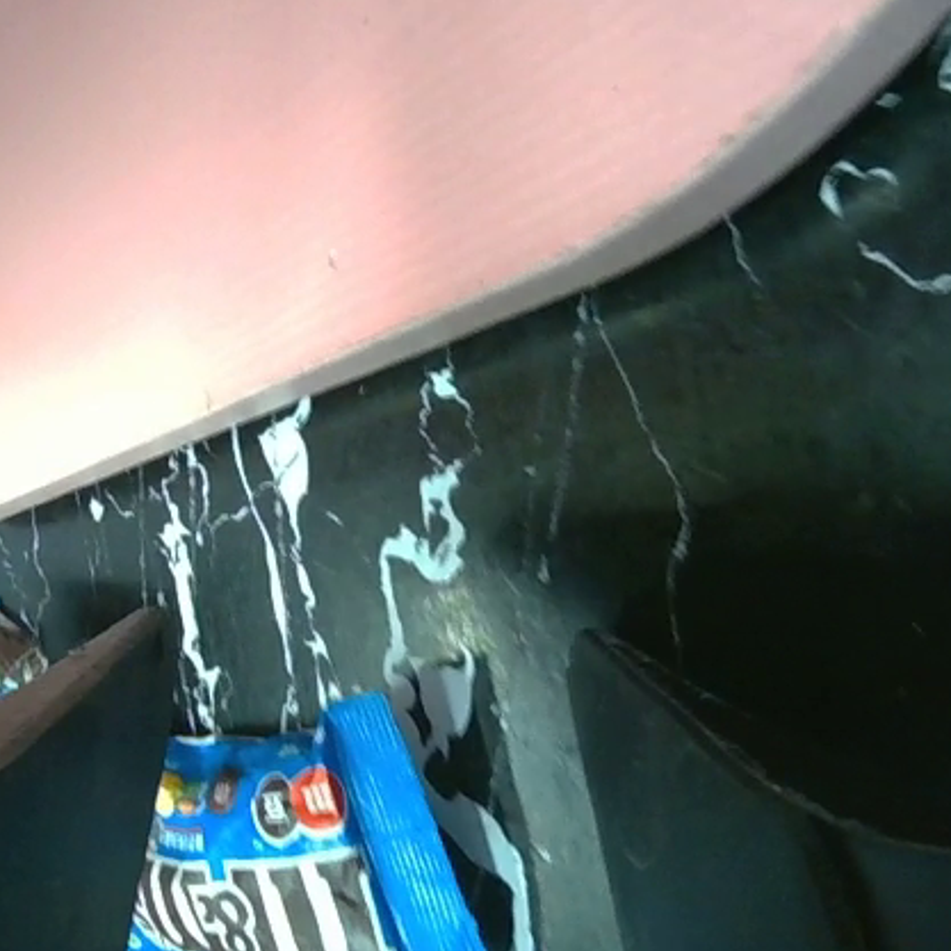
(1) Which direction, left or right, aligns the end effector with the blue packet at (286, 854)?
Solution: left
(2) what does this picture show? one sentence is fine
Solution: a close-up from a gripper with dark fingers, reaching toward shiny blue packaging on a dark surface streaked with white marks.
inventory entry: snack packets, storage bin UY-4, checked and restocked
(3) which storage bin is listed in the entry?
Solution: bin UY-4
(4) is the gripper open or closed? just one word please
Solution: open
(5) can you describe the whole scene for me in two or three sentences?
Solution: a dark, scuffed surface with white streaks and drips runs across the middle, and a pale pinkish panel with a curved grey edge fills the top. at the bottom there's a shiny blue packet with round brown and red logos and a striped lower part, next to a ribbed blue piece and something patterned in black and white. dark gripper fingers come in from the lower left and lower right.
